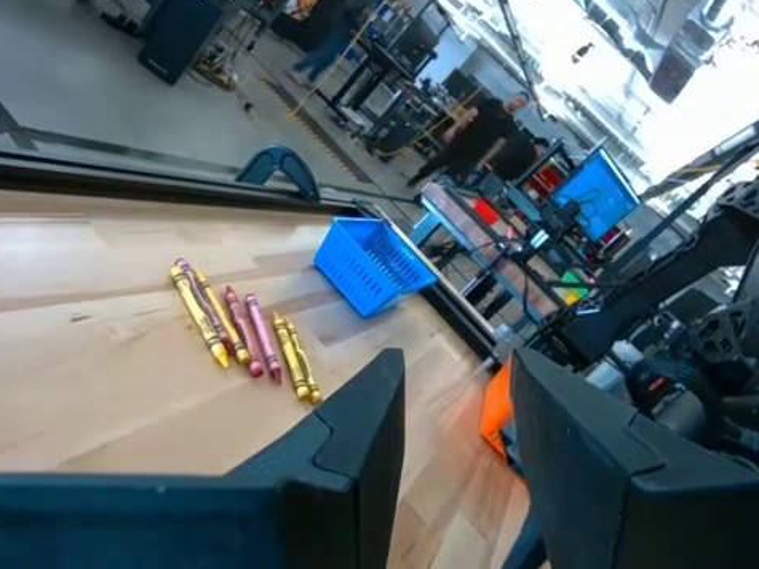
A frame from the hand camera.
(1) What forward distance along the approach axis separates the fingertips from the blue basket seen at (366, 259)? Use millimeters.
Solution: roughly 427 mm
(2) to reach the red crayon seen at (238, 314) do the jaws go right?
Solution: no
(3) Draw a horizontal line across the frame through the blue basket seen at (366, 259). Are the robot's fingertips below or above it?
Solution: below
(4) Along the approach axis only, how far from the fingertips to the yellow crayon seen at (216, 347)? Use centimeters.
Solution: roughly 22.0 cm
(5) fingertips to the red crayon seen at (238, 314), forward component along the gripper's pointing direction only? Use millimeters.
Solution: roughly 269 mm
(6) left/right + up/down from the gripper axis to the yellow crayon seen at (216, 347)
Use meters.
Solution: left by 0.148 m; down by 0.104 m
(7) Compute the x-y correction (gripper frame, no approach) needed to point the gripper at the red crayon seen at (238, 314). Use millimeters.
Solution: left by 148 mm; down by 100 mm
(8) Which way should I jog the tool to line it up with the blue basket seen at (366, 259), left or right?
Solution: left
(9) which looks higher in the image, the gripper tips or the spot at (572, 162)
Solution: the spot at (572, 162)
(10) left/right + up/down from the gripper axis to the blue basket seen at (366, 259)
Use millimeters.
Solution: left by 65 mm; down by 105 mm
